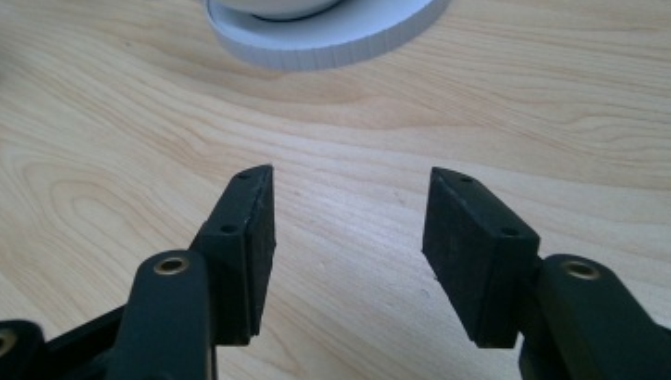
is the point at 447,13 behind the point at 225,351 depth-wise
A. No B. Yes
B
Estimate the real-world distance between the point at 492,367 and the point at 644,282.
A. 0.062 meters B. 0.042 meters
A
Is the point at 262,358 in excess of 0.2 meters from the lens?
A. No B. Yes
A
Could you check which is nearer to the camera, the point at 329,132 or the point at 492,367?
A. the point at 492,367 B. the point at 329,132
A
Which is at less depth: the point at 531,271 or the point at 644,282?
A. the point at 644,282 B. the point at 531,271
B
